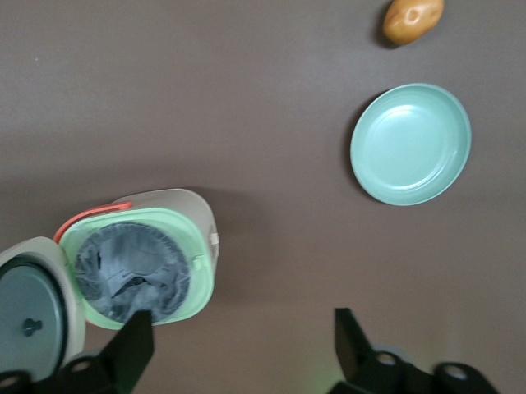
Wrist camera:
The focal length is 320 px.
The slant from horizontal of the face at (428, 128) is 2 deg.
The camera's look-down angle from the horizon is 76 deg.
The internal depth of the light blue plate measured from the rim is 1.6 cm.
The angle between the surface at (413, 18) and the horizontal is 11 deg.
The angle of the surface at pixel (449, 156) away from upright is 67 deg.
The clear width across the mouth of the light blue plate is 18.7 cm.
